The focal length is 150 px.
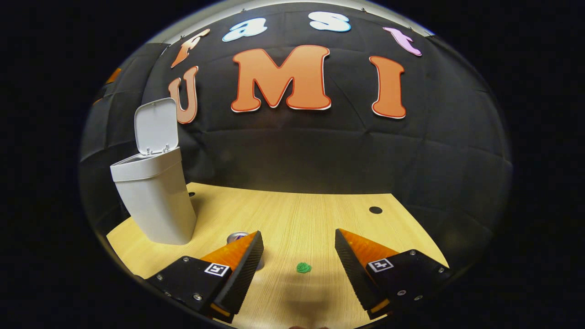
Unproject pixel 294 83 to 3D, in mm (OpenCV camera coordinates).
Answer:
(9, -324, 418)

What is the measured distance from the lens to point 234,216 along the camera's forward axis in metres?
0.46

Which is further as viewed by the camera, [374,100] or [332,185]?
[332,185]

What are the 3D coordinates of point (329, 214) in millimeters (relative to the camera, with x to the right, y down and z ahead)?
(132, 181, 475)

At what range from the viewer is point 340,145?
0.50 m

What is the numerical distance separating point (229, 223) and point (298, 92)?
0.54 meters

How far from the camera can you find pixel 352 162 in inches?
20.76

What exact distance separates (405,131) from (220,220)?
0.78 m

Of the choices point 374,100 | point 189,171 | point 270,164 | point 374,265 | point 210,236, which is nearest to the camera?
point 374,265

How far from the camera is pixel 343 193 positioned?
0.60 m

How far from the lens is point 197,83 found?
45.1cm

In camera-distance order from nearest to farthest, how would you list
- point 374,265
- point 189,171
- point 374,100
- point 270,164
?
point 374,265
point 374,100
point 270,164
point 189,171

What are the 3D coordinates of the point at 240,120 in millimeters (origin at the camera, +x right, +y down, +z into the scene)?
(-198, -207, 507)

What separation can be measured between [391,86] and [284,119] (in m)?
0.44

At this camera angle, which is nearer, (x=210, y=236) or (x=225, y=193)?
(x=210, y=236)

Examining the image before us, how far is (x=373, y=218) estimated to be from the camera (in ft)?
1.38

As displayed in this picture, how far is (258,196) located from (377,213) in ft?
1.59

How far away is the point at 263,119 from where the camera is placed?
0.50 m

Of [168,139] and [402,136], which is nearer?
[168,139]

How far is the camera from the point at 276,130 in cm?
50.9

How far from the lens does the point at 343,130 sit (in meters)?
0.47

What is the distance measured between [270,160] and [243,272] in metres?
0.51

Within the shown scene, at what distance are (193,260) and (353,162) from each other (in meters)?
0.56
